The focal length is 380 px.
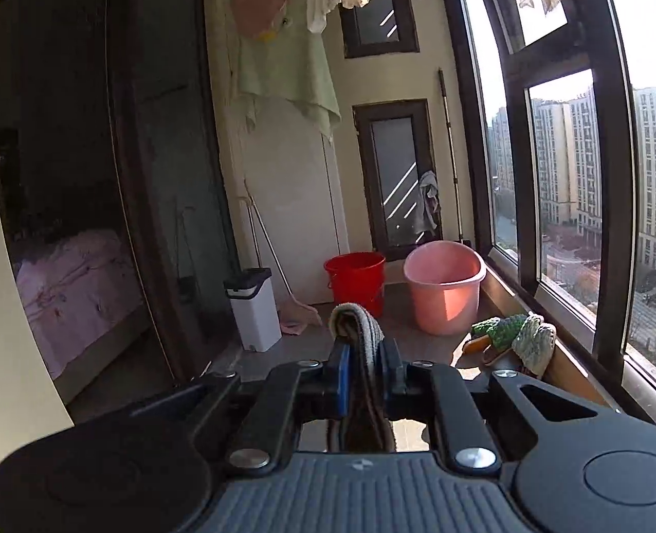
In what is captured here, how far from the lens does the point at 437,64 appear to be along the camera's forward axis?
6.338 feet

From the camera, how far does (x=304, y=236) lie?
89.29 inches

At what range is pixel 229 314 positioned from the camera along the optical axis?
226.9cm

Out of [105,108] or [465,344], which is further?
[465,344]

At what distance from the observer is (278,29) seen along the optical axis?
1627mm

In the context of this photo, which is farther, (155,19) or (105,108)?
(155,19)

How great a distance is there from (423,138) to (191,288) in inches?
61.73

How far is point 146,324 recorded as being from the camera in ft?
7.22

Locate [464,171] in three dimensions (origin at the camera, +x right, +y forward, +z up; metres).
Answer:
(0.789, 2.092, 0.554)

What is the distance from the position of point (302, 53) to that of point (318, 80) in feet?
0.56

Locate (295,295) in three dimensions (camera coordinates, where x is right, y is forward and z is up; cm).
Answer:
(-19.7, 234.6, -17.7)

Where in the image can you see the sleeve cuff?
[358,323]

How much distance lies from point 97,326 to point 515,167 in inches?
84.97

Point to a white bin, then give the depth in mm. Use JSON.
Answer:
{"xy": [254, 308], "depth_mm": 1860}

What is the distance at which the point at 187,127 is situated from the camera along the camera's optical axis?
1958mm

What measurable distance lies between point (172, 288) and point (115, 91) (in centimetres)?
85.5

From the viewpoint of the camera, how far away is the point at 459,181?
2115mm

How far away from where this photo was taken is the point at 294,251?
2.29 meters

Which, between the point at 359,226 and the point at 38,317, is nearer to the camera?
the point at 38,317

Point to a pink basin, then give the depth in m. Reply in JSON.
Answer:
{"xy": [443, 285], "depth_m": 1.667}

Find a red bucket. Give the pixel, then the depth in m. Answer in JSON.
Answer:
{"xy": [356, 280], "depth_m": 1.994}
